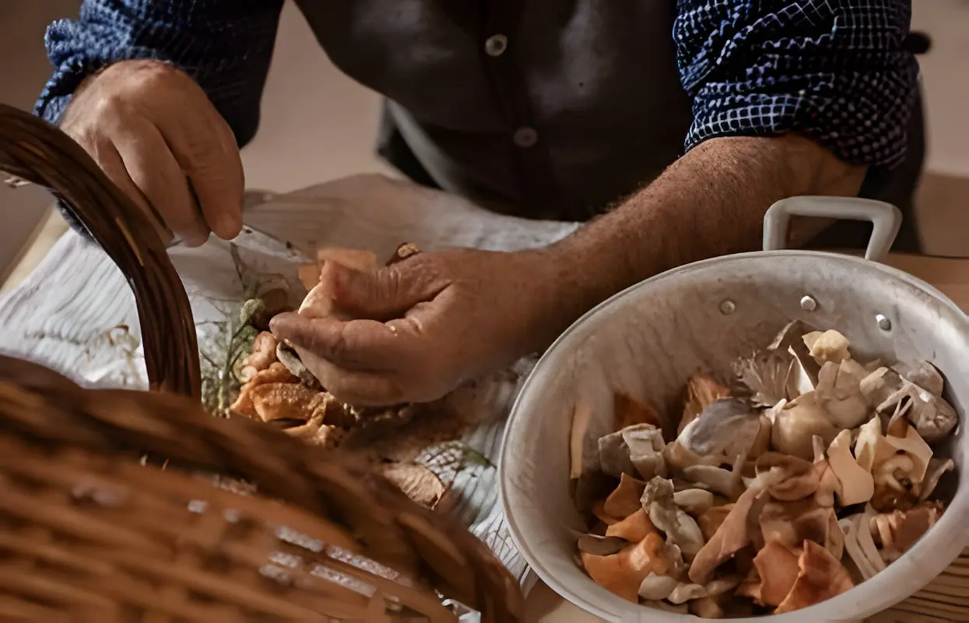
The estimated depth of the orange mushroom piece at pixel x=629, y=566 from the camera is 23 in.
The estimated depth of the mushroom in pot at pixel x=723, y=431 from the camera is 24 in.
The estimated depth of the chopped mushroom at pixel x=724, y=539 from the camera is 23 in.
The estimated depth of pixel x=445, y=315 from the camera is 27 in.
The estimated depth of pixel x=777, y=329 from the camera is 26 in.
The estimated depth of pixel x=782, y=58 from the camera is 29 in.
